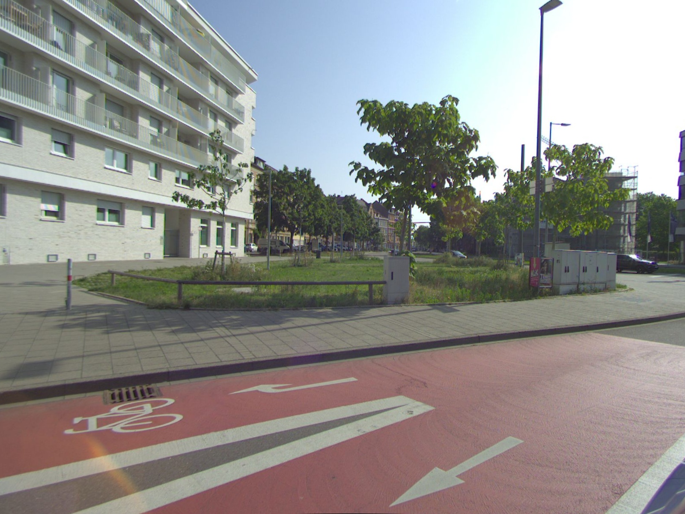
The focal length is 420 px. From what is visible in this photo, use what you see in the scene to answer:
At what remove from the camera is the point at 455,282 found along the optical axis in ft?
46.2

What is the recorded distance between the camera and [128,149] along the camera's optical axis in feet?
86.0

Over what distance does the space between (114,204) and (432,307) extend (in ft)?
76.2

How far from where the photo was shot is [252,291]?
1186cm

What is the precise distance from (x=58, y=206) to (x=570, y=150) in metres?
24.6

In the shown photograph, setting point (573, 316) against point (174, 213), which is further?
point (174, 213)

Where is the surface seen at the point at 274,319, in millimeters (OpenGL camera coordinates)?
(-1252, -1106, -7902)

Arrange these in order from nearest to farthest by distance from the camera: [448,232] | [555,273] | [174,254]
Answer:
[555,273] → [174,254] → [448,232]

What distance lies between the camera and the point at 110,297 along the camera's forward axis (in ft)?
34.2

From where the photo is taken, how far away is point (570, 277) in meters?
13.6

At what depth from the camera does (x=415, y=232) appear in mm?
51719

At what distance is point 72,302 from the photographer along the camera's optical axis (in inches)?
359

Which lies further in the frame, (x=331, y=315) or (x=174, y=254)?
(x=174, y=254)

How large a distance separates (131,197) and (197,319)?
2192 centimetres

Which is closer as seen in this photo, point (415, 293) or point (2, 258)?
point (415, 293)

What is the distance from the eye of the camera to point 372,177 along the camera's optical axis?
1337cm

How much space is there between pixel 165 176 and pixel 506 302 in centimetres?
2589

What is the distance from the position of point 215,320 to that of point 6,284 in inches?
359

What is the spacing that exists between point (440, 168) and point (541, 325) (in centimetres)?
470

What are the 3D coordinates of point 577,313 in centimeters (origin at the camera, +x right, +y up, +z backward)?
(544, -126, -970)

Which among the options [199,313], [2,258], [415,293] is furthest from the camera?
[2,258]

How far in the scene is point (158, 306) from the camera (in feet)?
28.6

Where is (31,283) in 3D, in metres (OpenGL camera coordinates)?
(-9.48, -0.78, -13.23)
